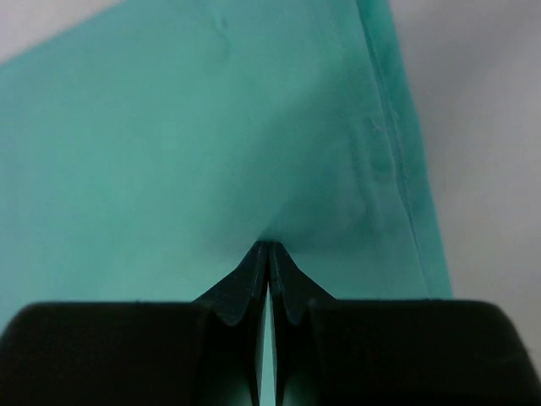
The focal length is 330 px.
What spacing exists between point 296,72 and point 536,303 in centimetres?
14.6

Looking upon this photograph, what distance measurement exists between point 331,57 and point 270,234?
0.249 ft

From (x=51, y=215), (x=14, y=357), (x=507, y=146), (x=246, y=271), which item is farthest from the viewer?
(x=51, y=215)

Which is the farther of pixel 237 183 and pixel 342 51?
pixel 237 183

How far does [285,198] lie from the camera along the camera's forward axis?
0.143 metres

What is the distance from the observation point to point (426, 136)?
0.128 m

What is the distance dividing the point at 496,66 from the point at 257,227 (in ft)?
0.359

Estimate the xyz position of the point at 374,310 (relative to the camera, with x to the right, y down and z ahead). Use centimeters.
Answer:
(1.0, 1.1, 3.3)

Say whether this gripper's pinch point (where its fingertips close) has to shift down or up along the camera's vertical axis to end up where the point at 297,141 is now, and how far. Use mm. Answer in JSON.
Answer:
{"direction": "up", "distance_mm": 43}

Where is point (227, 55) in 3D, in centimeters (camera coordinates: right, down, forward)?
(-1.5, -5.5, 12.5)

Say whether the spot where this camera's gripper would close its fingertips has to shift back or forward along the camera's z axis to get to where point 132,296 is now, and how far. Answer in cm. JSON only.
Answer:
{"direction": "forward", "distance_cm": 2.1}

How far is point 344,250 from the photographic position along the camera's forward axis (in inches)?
5.73

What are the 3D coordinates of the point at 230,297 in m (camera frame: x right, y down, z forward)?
(-0.010, 0.024, 0.083)

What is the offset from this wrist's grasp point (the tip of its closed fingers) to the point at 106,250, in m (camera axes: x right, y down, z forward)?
(-0.077, 0.005, 0.014)

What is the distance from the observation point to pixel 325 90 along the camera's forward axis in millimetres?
127

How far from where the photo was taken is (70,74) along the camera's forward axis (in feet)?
0.433

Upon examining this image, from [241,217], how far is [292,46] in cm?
7.2

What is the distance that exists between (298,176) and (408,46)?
6.2 centimetres

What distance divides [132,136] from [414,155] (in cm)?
11.7

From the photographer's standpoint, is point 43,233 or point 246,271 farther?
point 43,233

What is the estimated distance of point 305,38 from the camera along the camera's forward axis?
12.0 centimetres

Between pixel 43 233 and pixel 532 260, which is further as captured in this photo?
pixel 43 233

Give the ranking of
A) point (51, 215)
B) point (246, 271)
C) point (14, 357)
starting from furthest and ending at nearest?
point (51, 215) > point (246, 271) > point (14, 357)

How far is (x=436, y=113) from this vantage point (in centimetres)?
12.4

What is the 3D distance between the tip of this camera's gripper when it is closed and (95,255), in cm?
8.5

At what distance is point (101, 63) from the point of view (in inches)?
5.12

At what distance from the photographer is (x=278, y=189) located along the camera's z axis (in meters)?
0.142
